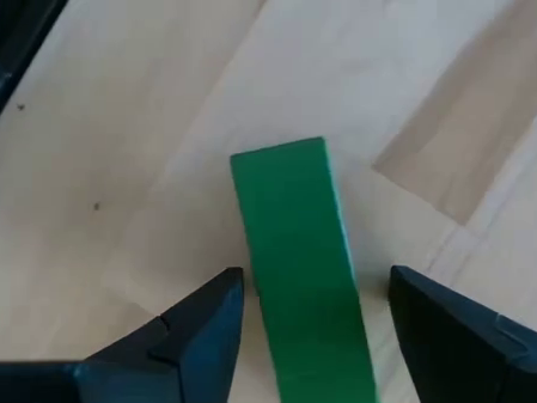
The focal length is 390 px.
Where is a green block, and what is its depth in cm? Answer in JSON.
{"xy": [282, 173], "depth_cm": 9.3}
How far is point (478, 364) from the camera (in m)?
0.067
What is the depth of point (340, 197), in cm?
10.6
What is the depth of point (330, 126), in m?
0.106
